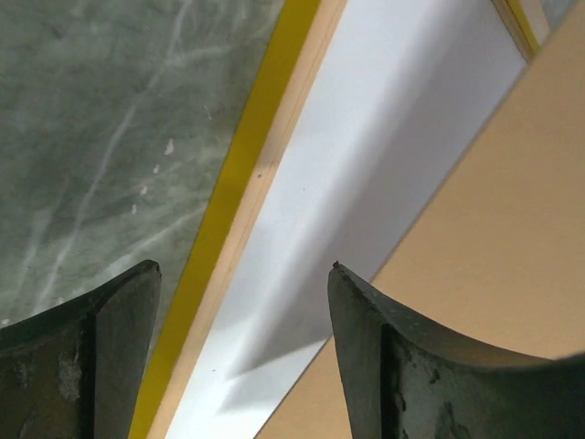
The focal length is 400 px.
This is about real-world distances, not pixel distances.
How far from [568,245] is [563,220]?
1.2cm

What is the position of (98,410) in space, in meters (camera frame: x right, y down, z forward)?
(-0.046, 0.045, 0.088)

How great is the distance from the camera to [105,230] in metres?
0.160

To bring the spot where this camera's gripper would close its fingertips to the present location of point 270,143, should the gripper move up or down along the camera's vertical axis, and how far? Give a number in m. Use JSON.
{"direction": "up", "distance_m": 0.054}

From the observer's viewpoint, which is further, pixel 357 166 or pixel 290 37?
pixel 357 166

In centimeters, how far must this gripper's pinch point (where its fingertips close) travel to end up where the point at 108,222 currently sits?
6.2

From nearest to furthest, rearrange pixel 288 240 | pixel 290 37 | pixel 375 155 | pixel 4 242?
pixel 4 242 → pixel 290 37 → pixel 288 240 → pixel 375 155

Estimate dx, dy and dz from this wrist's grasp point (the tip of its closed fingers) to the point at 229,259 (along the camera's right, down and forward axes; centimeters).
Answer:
(-1.4, 0.2, 5.5)

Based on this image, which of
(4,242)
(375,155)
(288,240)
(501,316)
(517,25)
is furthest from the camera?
(517,25)

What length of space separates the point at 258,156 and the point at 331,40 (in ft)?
0.233

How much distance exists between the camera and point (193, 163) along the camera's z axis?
176 mm

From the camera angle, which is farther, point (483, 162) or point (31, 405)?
point (483, 162)

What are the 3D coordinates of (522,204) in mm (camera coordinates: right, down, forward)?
(117, -8, 212)

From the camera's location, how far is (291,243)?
26.2 centimetres

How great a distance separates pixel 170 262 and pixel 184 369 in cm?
7.1

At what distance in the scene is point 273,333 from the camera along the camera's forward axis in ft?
1.000

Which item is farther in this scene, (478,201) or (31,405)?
(478,201)

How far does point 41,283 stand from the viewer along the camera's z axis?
0.151m

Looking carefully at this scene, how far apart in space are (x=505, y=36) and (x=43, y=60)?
0.331m

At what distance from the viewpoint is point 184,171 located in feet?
0.572

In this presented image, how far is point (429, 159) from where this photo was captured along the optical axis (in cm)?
34.1

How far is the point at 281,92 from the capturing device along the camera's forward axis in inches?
6.98

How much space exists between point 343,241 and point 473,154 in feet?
0.396

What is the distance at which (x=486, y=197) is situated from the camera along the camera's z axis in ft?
0.710

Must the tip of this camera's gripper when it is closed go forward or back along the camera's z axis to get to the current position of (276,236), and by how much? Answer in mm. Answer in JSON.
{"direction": "forward", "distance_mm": 98}

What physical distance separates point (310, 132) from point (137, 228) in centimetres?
10.6

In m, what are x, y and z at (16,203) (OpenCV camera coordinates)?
(-0.097, -0.006, 0.130)
